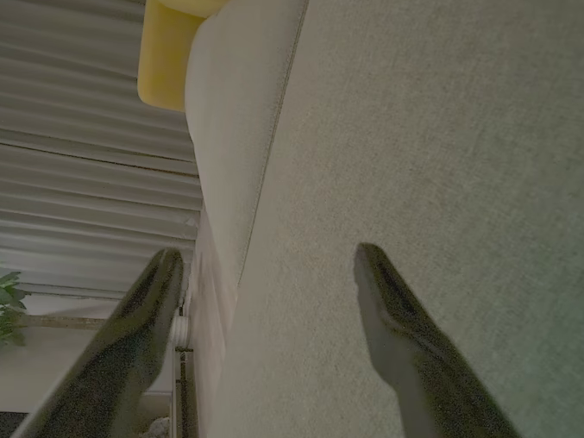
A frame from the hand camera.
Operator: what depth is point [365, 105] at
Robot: About 230mm.
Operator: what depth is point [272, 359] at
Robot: About 304mm.
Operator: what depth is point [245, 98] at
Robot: About 673mm.
